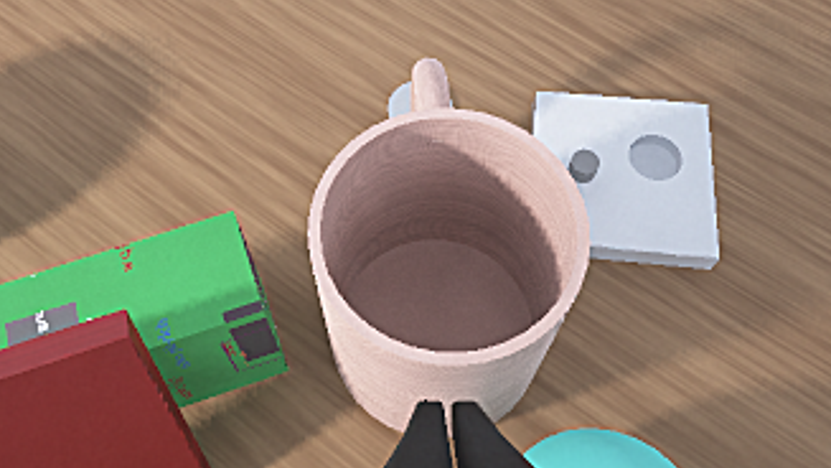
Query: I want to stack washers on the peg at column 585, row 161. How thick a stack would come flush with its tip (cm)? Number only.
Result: 0.7
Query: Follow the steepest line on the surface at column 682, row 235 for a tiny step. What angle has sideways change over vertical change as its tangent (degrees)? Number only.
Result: 90
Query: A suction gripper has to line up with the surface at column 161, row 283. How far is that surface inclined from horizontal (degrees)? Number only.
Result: 0
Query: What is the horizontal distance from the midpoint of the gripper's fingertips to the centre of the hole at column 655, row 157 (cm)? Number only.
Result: 15.3
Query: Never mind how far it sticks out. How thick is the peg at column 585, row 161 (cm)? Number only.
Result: 1.0
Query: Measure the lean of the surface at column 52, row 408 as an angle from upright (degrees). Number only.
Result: 20
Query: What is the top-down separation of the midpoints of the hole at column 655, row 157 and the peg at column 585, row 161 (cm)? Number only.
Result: 2.7
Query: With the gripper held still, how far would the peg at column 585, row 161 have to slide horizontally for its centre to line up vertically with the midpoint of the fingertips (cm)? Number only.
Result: 13.5
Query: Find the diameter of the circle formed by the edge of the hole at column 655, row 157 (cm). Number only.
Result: 1.9
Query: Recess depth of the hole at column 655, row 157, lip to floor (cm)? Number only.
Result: 0.6
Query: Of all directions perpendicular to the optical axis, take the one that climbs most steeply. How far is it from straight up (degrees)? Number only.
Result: 66
